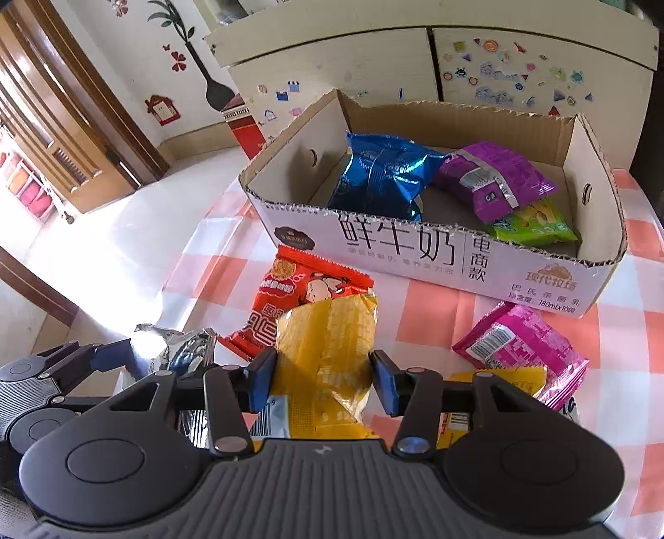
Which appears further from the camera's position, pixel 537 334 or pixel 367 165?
pixel 367 165

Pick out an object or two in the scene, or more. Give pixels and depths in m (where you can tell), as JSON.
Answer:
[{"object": "green bag", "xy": [535, 224], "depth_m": 0.200}, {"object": "blue bag", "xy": [386, 174], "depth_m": 0.214}, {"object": "pink packet", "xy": [523, 353], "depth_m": 0.164}, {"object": "red packet", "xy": [289, 304]}, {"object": "yellow snack packet", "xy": [328, 357], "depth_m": 0.128}, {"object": "open cardboard box", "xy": [415, 249], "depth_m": 0.203}]

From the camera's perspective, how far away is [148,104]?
99.5cm

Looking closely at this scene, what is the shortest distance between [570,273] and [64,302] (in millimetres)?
1356

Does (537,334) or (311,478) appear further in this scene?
(537,334)

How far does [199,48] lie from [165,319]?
94.4 cm

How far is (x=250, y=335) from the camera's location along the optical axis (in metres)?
0.230

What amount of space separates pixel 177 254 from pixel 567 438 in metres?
0.953

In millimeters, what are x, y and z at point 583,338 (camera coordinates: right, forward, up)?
(193, 166, -40)

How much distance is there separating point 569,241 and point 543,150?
13.0 centimetres

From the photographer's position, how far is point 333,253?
0.849ft

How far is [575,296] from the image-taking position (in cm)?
15.3

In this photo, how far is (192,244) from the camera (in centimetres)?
36.3

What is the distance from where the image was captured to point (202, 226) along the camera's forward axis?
37.6 cm

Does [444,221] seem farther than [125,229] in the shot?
No

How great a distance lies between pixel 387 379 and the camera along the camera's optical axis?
0.107m

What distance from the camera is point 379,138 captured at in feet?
0.757

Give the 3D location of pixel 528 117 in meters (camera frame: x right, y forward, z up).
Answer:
(0.209, 0.229, 0.169)
